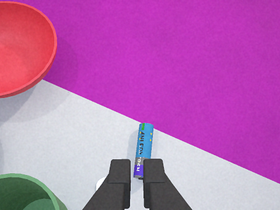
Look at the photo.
[request] What's the camera's distance to the surface at (68, 188)? Tell me briefly.
[reply] The camera is 293 mm from the surface at (68, 188).
[request] Has the bowl at (5, 49) got more than 200 mm of space between it and the camera?
[reply] yes
[request] Please report the distance between the lens and the surface at (73, 96). Tell me briefly.
[reply] About 337 mm.
[request] How far off is the bowl at (5, 49) from the surface at (256, 202)? Tell me briefly.
[reply] ~383 mm
